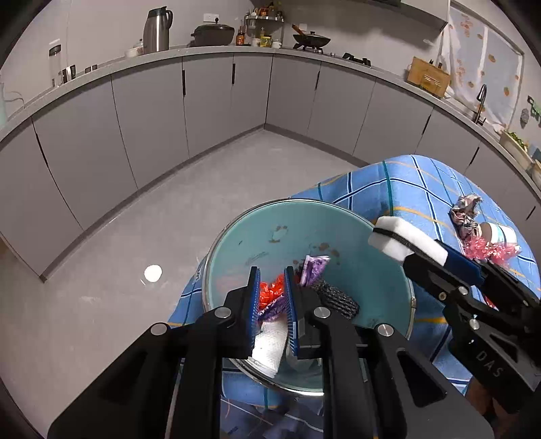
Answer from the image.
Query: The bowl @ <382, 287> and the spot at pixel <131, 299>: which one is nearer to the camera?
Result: the bowl @ <382, 287>
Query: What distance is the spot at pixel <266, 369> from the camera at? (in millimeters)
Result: 233 millimeters
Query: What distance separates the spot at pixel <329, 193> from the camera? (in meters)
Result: 0.429 meters
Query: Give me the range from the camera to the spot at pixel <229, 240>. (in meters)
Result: 0.223 meters
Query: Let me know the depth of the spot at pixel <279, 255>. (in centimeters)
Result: 32.0 centimeters
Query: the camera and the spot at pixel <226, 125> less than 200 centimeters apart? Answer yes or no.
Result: yes
